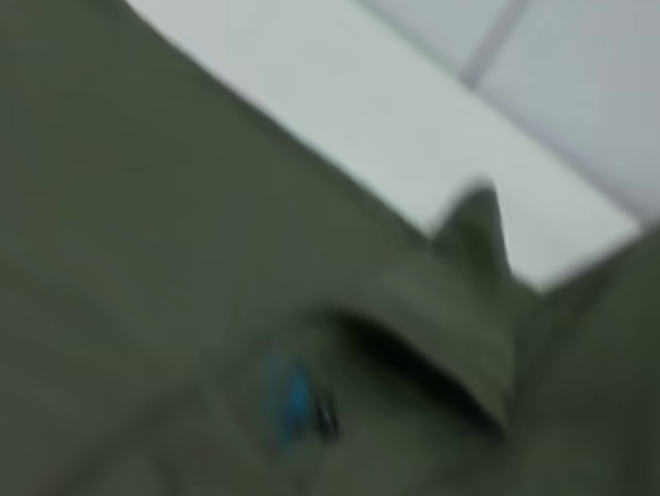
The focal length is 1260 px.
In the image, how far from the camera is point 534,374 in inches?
21.87

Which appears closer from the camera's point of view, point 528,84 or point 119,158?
point 119,158

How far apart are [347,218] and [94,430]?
0.224 meters

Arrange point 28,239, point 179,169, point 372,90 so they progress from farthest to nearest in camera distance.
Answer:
1. point 372,90
2. point 179,169
3. point 28,239

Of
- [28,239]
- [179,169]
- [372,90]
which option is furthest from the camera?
[372,90]

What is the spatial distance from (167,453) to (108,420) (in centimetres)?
2.1

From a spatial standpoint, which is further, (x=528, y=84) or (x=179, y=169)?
(x=528, y=84)

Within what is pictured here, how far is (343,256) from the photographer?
56.8cm

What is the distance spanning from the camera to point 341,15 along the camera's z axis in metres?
0.916

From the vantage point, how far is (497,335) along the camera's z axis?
0.581 metres

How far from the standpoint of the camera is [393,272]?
22.31 inches

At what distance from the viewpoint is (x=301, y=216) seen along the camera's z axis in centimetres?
56.7

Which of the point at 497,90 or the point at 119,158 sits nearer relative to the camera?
the point at 119,158

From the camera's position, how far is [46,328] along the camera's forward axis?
405mm

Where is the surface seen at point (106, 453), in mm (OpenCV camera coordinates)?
(-66, 61, 378)

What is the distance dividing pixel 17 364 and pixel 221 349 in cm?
9.0

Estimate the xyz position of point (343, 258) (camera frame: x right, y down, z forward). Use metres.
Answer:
(0.006, 0.005, 0.570)

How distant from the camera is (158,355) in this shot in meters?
0.427

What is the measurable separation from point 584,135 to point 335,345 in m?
0.482

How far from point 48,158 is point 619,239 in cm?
46.6

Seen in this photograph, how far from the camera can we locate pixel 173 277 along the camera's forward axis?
0.473m

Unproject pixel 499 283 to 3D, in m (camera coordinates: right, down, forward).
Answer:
(0.085, 0.018, 0.642)

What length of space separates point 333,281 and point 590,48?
0.449 metres
